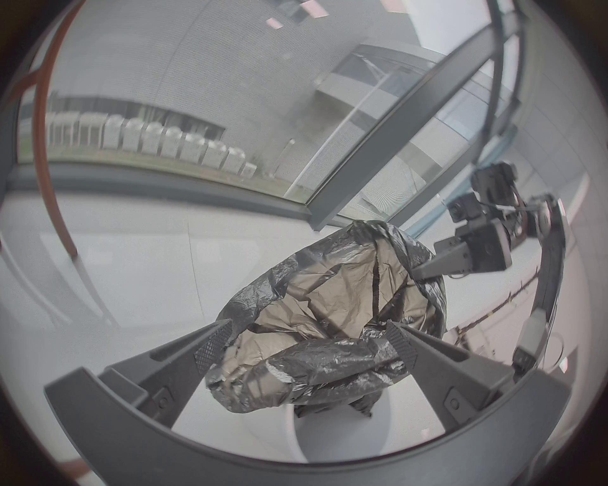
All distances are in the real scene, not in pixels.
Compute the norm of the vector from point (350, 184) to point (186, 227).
Around 0.732 meters, point to point.
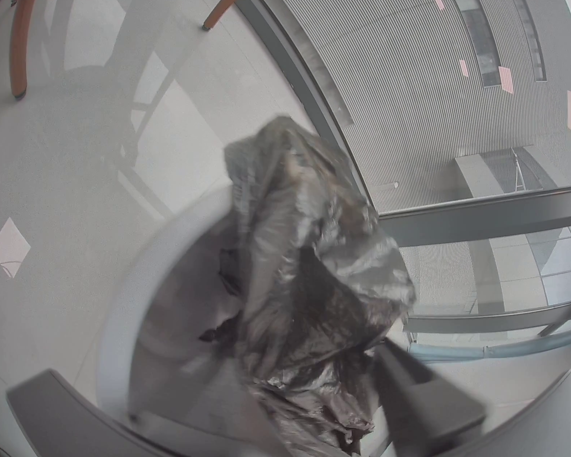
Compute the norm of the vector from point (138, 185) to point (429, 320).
Around 2.294 meters, point to point.
